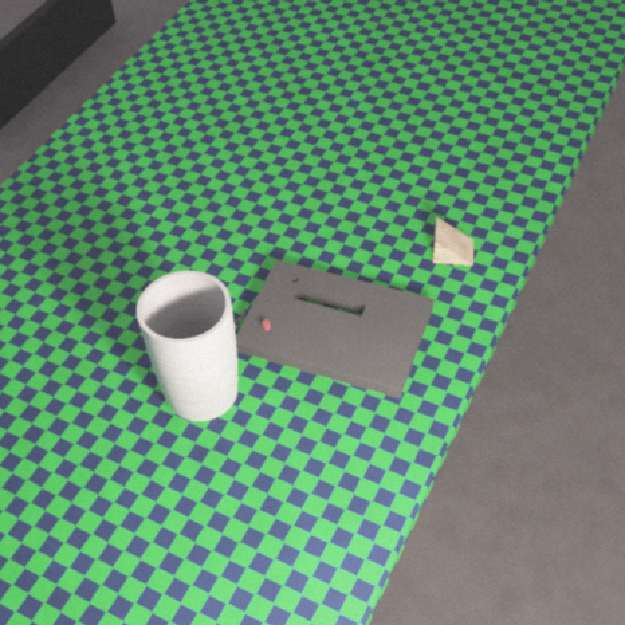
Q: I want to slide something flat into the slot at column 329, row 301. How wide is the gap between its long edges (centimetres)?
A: 1.9 cm.
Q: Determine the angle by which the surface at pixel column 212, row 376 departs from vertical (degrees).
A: 2 degrees.
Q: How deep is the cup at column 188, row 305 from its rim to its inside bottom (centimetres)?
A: 15.0 cm.
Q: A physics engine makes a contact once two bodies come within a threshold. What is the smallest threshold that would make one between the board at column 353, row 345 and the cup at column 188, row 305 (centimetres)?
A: 2.4 cm.
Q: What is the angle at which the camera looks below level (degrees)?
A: 50 degrees.
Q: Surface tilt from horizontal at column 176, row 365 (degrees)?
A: 89 degrees.
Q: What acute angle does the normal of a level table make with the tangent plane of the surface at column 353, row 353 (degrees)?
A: 90 degrees.
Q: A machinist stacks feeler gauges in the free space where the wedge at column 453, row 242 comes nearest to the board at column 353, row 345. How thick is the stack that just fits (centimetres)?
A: 7.6 cm.
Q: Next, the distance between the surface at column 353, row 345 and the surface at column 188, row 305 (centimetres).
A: 20.6 cm.
